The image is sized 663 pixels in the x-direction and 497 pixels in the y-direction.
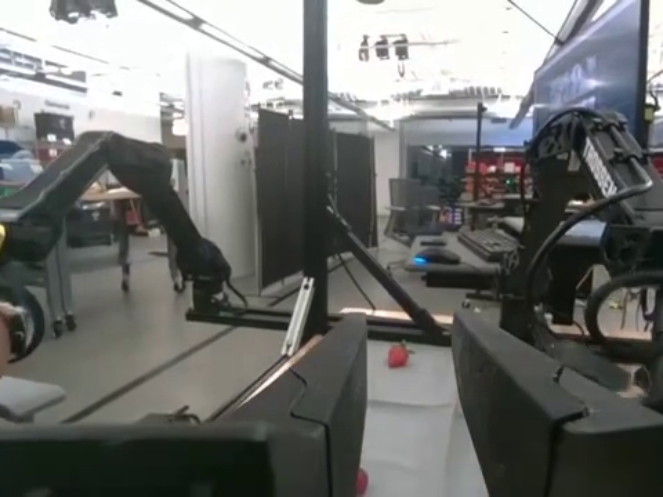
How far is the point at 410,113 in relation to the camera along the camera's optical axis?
4607 mm

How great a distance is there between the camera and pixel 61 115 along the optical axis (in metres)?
4.448

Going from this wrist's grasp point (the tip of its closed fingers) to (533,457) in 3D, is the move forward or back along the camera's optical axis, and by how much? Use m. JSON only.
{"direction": "back", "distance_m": 0.040}

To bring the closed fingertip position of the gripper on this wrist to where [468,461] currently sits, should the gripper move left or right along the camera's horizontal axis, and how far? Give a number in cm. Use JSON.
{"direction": "right", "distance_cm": 12.4}

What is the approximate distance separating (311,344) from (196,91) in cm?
369.9

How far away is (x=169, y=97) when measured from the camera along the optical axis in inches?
173.66

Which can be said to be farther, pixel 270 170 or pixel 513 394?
pixel 270 170

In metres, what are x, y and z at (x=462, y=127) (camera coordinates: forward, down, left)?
(4.549, -1.250, -1.356)

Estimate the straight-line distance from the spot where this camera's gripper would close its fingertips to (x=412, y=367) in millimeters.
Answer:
606

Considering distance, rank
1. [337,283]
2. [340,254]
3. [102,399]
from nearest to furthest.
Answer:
[340,254]
[337,283]
[102,399]

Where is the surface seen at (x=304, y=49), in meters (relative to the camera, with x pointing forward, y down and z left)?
(0.774, -0.342, 0.045)

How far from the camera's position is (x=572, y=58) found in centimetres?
118.3

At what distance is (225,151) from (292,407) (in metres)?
4.301

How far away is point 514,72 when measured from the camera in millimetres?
4203

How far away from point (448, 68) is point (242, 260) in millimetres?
2743

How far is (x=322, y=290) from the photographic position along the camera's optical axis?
0.837 meters

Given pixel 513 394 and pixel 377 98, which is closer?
pixel 513 394

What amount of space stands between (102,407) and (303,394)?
2.555 m

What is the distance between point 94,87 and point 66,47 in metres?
0.407

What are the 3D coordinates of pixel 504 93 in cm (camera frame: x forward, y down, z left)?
(429.5, -153.4, -171.4)

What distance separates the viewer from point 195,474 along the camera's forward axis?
37 millimetres

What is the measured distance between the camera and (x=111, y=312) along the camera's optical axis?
12.180 ft

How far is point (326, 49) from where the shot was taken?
778 millimetres

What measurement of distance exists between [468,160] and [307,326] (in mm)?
4037

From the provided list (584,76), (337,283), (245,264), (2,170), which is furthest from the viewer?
(245,264)

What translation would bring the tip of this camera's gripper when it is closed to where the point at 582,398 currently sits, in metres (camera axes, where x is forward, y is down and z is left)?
(-0.047, 0.002, -0.016)
